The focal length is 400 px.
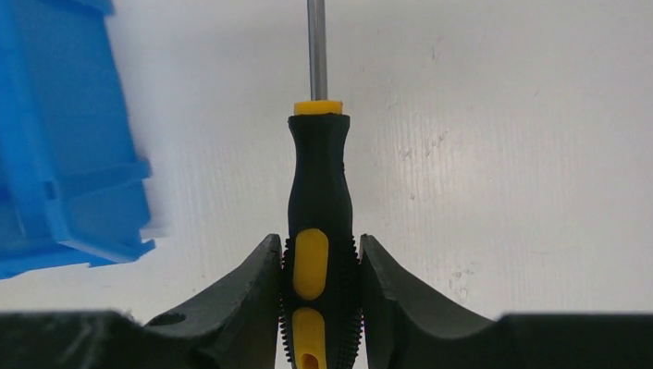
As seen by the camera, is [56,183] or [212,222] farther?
[212,222]

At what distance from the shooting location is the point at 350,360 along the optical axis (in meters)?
0.13

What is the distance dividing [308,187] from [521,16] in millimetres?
265

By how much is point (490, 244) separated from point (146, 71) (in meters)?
0.32

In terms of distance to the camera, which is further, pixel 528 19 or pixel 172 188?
pixel 172 188

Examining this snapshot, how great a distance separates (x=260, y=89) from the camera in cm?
32.8

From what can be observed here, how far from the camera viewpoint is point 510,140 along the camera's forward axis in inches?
12.53

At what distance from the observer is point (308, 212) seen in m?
0.13

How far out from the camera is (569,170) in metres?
0.32

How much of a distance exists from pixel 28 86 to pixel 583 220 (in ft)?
1.32

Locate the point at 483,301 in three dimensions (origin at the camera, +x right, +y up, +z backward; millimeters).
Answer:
(136, -101, -342)

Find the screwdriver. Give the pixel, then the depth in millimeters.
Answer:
[319, 247], 128 millimeters

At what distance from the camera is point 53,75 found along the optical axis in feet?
0.84

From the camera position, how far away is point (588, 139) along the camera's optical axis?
0.31 meters

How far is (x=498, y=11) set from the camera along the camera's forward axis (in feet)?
1.00

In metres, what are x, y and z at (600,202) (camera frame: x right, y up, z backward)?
(0.222, -0.015, -0.321)

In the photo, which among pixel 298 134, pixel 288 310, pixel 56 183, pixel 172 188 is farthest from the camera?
pixel 172 188
